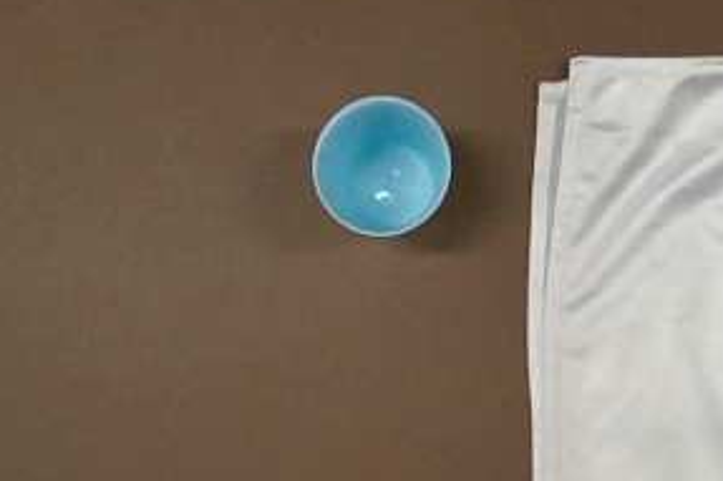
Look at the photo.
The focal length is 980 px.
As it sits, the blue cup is 2 in tall.
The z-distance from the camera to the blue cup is 24 in.
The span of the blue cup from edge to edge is 3 in.
